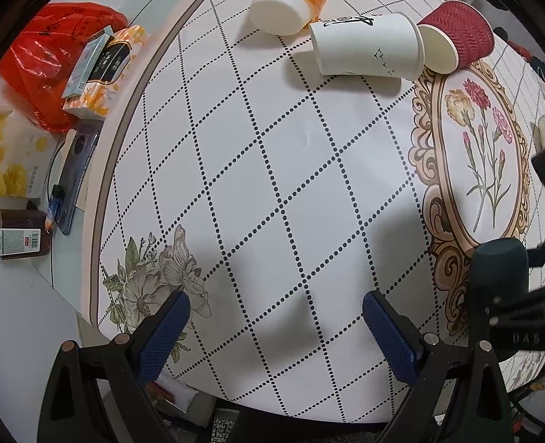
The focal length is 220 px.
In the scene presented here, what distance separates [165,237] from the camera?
19.2 cm

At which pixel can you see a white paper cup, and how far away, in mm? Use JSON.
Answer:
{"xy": [367, 48], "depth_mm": 120}

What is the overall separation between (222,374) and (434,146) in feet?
0.990

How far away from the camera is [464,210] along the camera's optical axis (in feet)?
0.497

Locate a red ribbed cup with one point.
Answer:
(458, 33)

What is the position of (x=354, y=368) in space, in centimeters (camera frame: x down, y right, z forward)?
(13.6, 7.6, 16.3)

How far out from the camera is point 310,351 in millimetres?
170

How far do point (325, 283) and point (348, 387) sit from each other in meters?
0.117

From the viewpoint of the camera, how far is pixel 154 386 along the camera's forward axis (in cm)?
44.4

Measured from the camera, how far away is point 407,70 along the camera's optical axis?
12.7 centimetres

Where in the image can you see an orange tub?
(284, 1)

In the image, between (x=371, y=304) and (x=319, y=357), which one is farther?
(x=319, y=357)

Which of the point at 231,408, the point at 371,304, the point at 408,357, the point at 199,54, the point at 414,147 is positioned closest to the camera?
the point at 408,357

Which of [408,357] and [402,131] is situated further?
[402,131]

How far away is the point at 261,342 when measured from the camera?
17.6 centimetres

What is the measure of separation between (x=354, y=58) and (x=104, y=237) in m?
0.310

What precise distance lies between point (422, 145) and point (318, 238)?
0.130m

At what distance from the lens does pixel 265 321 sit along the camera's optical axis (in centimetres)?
17.6

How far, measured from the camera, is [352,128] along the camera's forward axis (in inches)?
6.67

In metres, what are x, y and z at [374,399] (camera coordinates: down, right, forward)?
(0.185, 0.107, 0.157)
